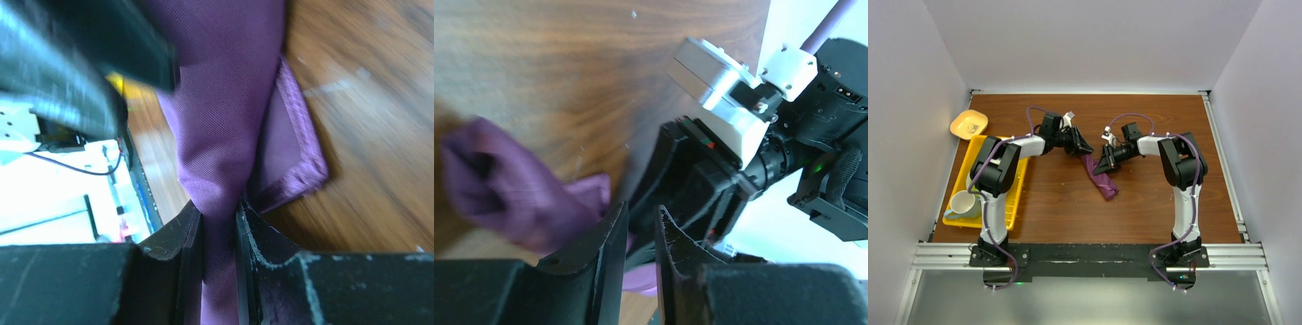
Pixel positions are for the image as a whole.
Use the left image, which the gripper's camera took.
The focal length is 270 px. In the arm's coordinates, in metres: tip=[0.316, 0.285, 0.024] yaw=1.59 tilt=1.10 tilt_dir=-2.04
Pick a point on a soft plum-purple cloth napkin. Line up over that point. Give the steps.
Soft plum-purple cloth napkin: at (224, 102)
Spot straight below the gripper: (240, 192)
Gap right in the image ~ 0.023 m (measured parallel to the ground, though from here the point appears left of the landing spot)
Gap up in the image ~ 0.059 m
Image right, in the arm's axes = (cos(yaw), sin(yaw)) = (cos(1.59), sin(1.59)) = (-0.019, 1.000)
Image up, in the arm's axes = (-sin(yaw), cos(yaw)) = (-1.000, -0.019)
Move = gap right * image right + gap up * image up = 0.023 * (-0.019, 1.000) + 0.059 * (-1.000, -0.019) = (-0.059, 0.022) m
Target = tip + move = (0.316, 0.285) + (-0.059, 0.022) = (0.257, 0.307) m
Distance to move = sqrt((-0.059)**2 + 0.022**2) = 0.063 m
Lined up already (within 0.02 m)? 0.063 >= 0.02, so no
